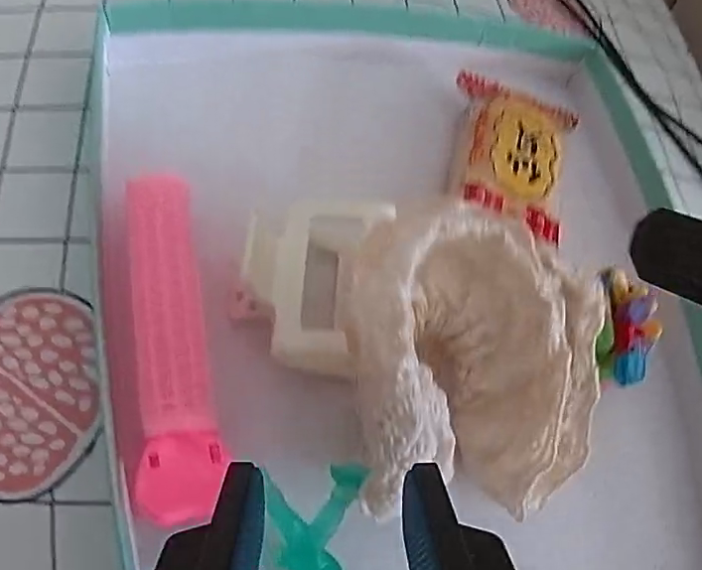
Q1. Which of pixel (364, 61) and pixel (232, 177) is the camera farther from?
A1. pixel (364, 61)

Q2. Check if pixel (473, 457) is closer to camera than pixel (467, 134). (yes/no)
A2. Yes

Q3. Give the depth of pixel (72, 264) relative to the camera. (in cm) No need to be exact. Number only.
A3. 19

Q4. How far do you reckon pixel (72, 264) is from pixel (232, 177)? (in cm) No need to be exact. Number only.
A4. 7

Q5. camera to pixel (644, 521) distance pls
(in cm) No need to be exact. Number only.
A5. 21

